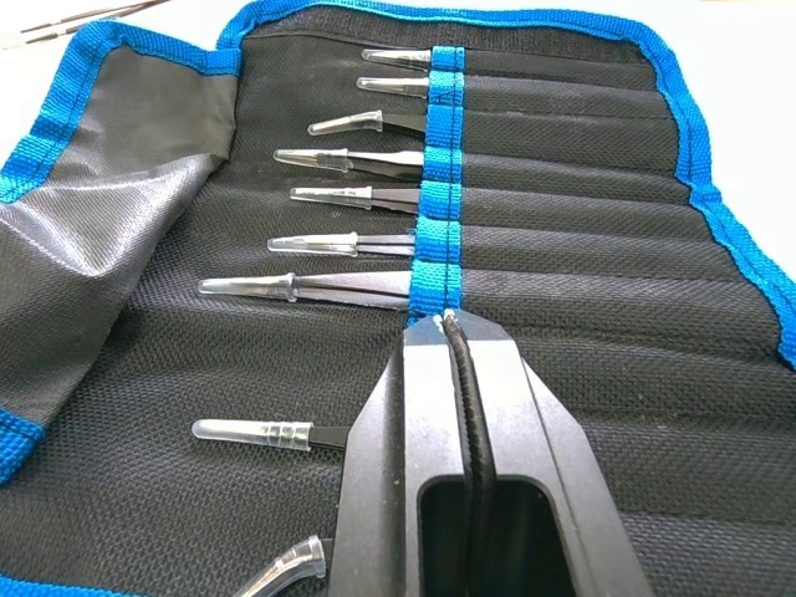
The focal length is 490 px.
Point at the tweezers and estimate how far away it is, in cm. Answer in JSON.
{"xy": [368, 289], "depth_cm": 12.3}
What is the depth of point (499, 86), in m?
0.17
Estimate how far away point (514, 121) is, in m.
0.17
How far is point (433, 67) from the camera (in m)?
0.18
